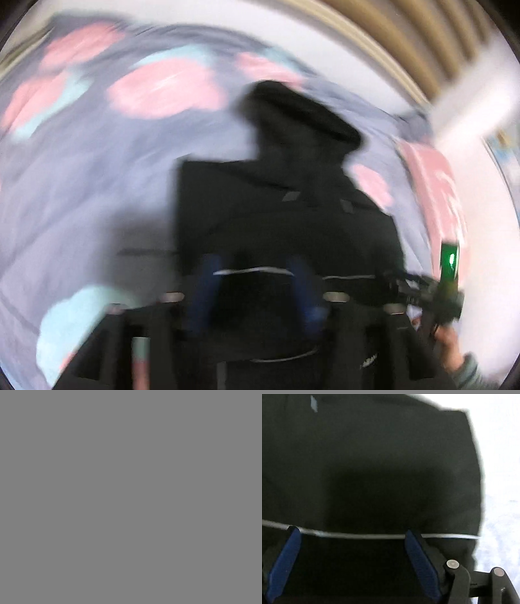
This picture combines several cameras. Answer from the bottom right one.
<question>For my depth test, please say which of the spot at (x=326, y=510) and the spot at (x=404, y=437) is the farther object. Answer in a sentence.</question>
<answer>That would be the spot at (x=404, y=437).</answer>
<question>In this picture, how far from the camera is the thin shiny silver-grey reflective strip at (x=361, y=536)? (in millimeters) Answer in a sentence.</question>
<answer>The depth is 154 millimetres.</answer>
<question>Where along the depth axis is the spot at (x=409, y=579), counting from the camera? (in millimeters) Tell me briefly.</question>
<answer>Looks like 149 millimetres.</answer>
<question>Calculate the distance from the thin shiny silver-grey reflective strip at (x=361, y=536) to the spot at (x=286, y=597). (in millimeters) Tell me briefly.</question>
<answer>About 100 millimetres apart.</answer>
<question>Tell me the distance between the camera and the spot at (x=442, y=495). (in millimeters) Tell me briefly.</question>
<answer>Depth: 173 millimetres.</answer>
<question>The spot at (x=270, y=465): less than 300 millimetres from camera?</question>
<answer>yes</answer>
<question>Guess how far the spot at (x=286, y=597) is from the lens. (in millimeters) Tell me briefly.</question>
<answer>Approximately 128 millimetres.</answer>
